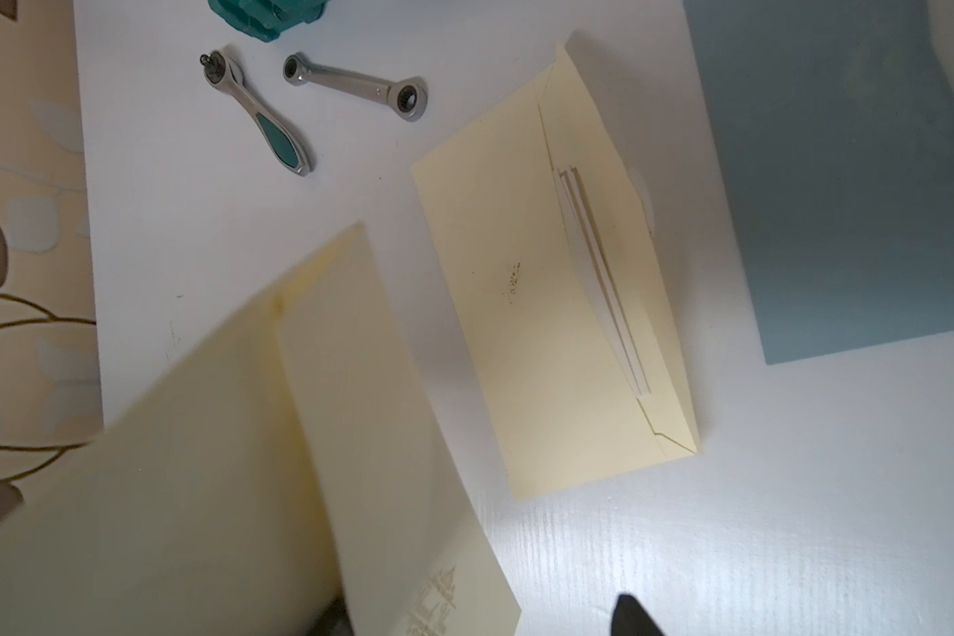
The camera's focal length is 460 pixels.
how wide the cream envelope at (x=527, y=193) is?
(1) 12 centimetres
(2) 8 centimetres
(1) 12 centimetres

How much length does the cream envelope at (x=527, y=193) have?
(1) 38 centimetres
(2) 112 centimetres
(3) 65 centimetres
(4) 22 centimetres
(4) 22 centimetres

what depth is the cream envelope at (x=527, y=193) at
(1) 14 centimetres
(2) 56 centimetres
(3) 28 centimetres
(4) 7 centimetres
(3) 28 centimetres

